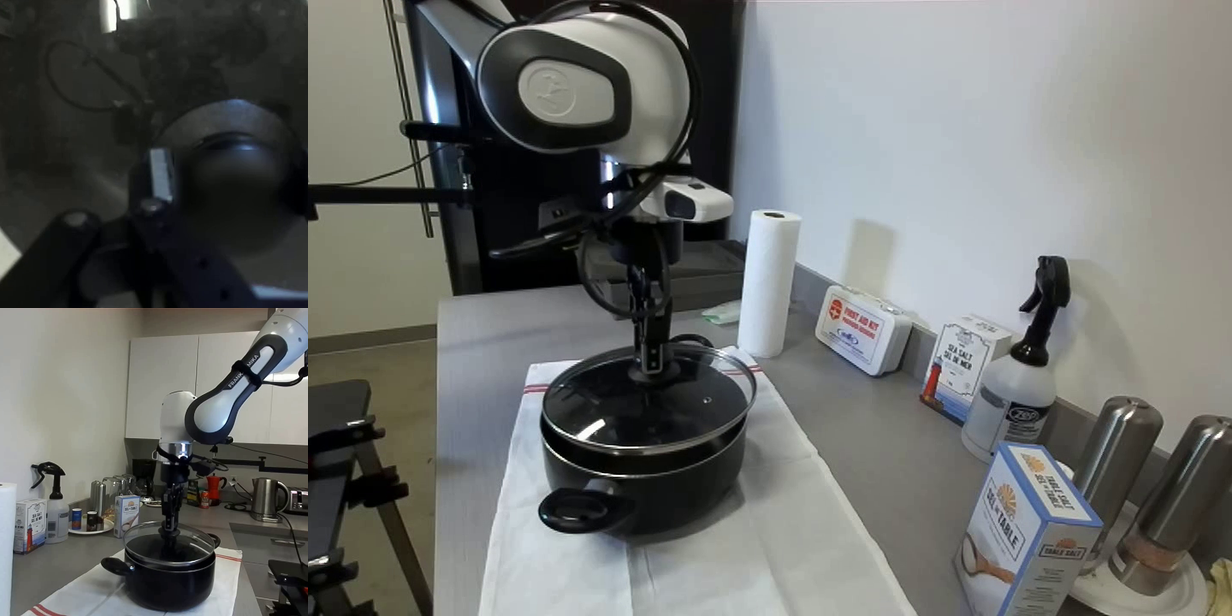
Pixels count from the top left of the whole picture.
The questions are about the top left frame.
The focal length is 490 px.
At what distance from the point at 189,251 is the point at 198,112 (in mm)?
79

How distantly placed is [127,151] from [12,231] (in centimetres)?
6.7

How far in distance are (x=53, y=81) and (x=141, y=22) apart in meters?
0.04

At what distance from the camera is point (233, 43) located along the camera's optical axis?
0.20m

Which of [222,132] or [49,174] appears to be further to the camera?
[49,174]

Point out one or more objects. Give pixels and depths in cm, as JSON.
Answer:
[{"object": "lid", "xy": [225, 60], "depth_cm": 20.0}]

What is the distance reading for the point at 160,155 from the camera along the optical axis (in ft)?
0.52

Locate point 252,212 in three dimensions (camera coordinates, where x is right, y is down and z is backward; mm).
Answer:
(32, 19, -160)

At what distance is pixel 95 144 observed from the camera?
0.21m

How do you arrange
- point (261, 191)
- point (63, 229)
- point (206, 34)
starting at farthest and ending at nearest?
point (206, 34)
point (261, 191)
point (63, 229)

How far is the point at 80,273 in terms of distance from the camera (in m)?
0.11

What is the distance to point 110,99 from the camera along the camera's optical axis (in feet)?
0.67

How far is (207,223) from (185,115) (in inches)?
1.53

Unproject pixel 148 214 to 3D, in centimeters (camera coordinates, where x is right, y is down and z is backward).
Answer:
(-0.1, 1.5, -12.4)

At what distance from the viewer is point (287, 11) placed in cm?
19.4

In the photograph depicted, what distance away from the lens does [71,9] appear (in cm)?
19.5

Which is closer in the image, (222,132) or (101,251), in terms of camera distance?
(101,251)

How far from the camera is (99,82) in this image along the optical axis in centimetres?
20.3
